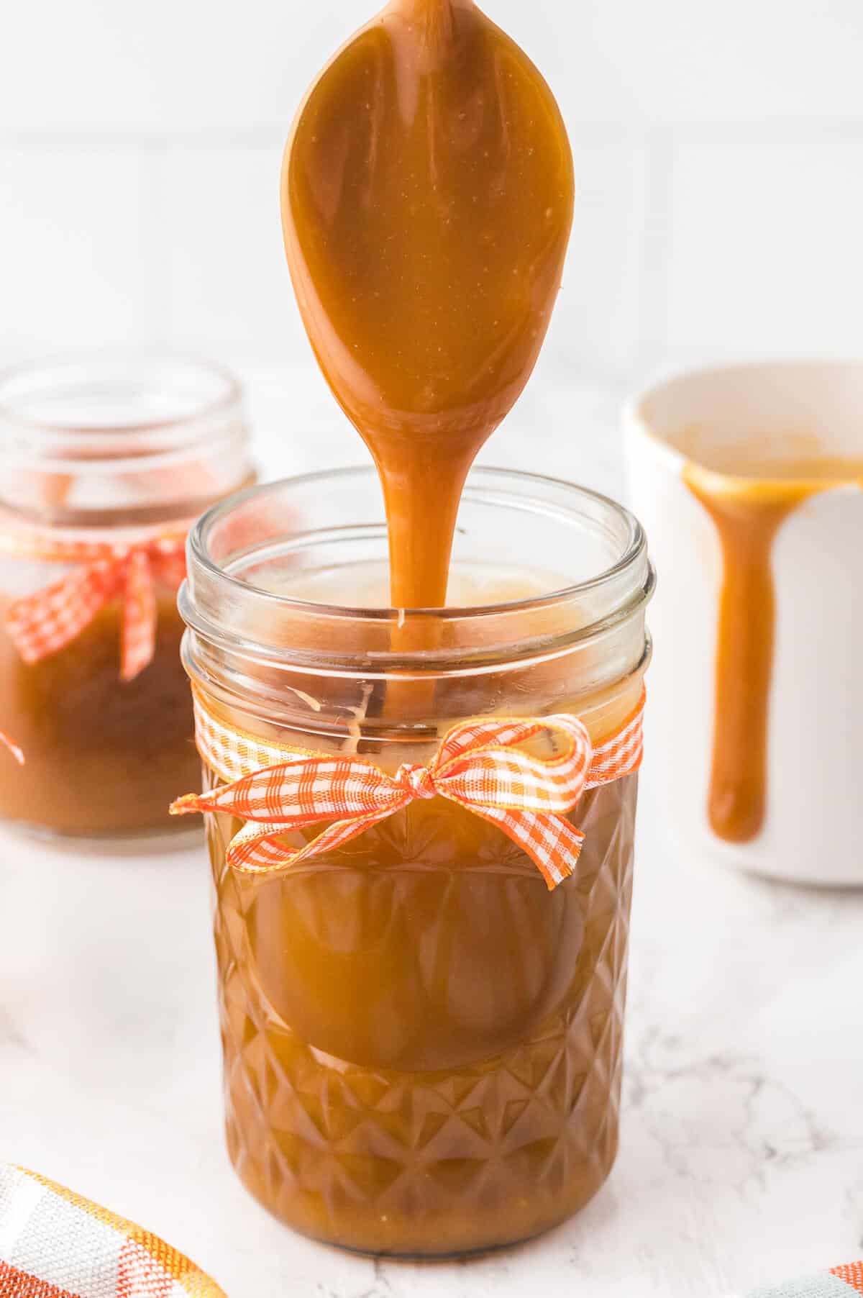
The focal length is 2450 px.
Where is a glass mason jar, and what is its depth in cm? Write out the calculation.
Location: (434, 904)
Opposite edges: (369, 475), (427, 1254)
Span in pixels = sqrt((427 - 369)**2 + (1254 - 475)**2) = 781 px
Physical span ~ 13.2 cm
Depth = focal length * physical span / span in pixels = 2450 * 13.2 / 781 = 41.4 cm
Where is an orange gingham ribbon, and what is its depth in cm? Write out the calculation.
Location: (378, 793)
Opposite edges: (172, 809), (635, 770)
Span in pixels = sqrt((635 - 172)**2 + (809 - 770)**2) = 465 px
Physical span ~ 7.4 cm
Depth = focal length * physical span / span in pixels = 2450 * 7.4 / 465 = 39.0 cm
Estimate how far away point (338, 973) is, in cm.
40.7
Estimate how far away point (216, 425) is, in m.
0.561
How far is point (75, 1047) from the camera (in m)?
0.481
